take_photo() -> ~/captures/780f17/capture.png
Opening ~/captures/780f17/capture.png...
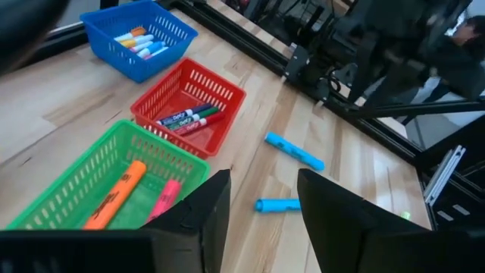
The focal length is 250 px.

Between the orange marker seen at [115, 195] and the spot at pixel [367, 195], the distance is 43.3 cm.
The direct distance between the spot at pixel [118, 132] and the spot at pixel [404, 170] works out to 62.7 cm.
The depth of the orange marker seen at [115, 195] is 25.1 cm.
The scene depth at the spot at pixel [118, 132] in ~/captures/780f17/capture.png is 26.3 cm.
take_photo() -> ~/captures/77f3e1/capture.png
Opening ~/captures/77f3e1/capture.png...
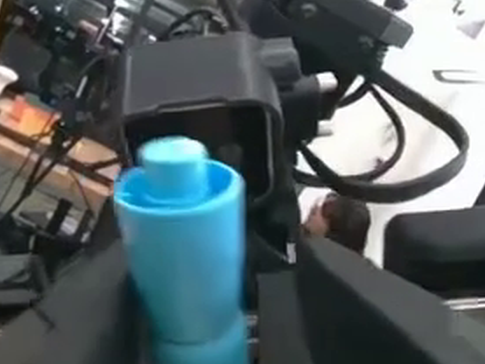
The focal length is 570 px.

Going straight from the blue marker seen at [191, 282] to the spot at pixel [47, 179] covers 177.5 cm.
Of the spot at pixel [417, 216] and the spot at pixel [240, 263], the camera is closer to the spot at pixel [240, 263].
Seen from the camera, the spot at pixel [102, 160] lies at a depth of 200.7 cm.
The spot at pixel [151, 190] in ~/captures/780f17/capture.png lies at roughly 28.9 cm from the camera.
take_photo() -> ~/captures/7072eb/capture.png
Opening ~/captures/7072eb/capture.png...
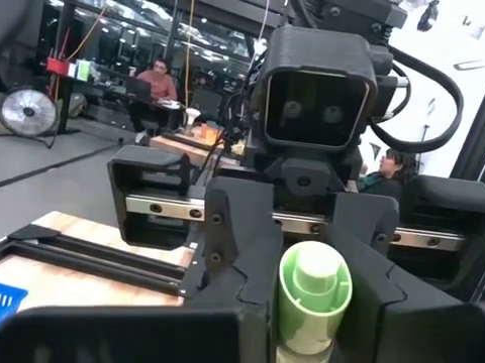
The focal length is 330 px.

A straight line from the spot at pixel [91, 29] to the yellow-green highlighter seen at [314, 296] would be 489.5 cm long.
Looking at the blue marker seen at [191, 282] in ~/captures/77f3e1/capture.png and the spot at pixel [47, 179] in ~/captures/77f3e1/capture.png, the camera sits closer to the blue marker seen at [191, 282] in ~/captures/77f3e1/capture.png.
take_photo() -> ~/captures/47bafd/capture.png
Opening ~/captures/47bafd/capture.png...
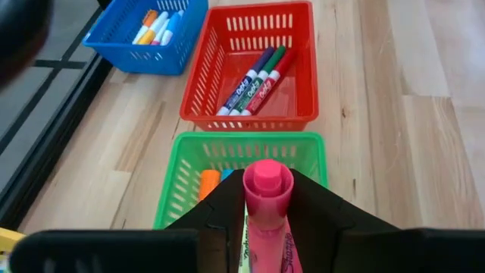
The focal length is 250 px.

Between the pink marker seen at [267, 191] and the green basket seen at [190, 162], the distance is 12.6 cm.
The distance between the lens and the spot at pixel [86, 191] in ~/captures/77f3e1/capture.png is 175.3 cm.
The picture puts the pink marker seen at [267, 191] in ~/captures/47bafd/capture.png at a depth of 8.9 cm.
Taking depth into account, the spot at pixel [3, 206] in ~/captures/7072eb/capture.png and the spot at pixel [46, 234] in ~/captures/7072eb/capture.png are 223.2 cm apart.
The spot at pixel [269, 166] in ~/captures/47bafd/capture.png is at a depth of 9.0 cm.
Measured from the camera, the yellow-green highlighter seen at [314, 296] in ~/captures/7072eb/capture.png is 7.1 cm away.
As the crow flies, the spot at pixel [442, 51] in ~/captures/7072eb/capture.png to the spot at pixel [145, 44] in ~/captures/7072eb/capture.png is 352.4 cm.
